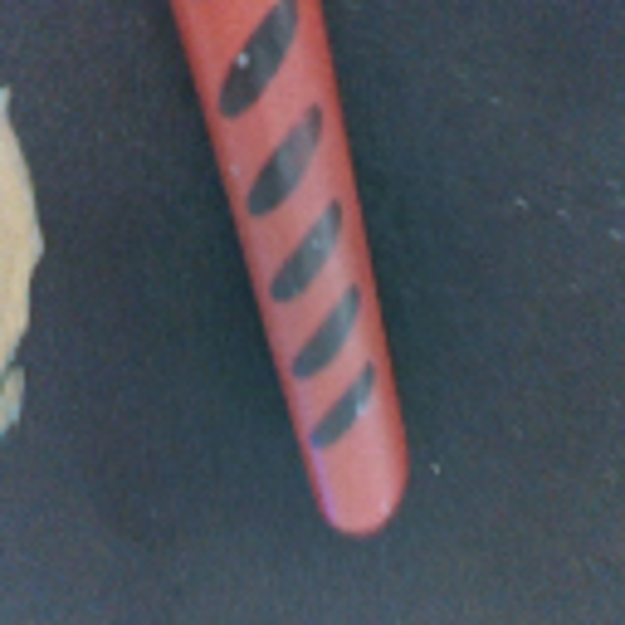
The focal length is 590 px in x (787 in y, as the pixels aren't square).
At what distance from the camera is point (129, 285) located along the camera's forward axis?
0.117 metres

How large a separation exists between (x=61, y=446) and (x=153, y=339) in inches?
1.19

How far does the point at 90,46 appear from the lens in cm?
9.9

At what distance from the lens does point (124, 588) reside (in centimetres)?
14.9

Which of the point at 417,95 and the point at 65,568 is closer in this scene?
the point at 417,95

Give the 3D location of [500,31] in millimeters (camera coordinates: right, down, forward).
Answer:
(32, -36, 101)

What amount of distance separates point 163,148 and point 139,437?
0.050 meters

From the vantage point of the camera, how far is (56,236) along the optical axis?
0.112 m

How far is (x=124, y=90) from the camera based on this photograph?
102 millimetres

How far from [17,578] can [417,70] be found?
0.127 m

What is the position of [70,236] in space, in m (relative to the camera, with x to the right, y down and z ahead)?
(-0.045, -0.011, 0.112)

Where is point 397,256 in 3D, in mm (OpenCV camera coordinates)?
(17, -9, 116)

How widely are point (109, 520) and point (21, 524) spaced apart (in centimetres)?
2.0

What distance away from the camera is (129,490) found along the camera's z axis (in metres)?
0.137

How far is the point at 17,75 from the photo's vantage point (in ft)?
0.328

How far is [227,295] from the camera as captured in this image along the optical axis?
11.9 cm

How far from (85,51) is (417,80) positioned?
0.056 meters

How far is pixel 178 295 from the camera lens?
0.387 ft

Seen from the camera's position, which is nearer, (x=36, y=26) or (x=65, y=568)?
(x=36, y=26)
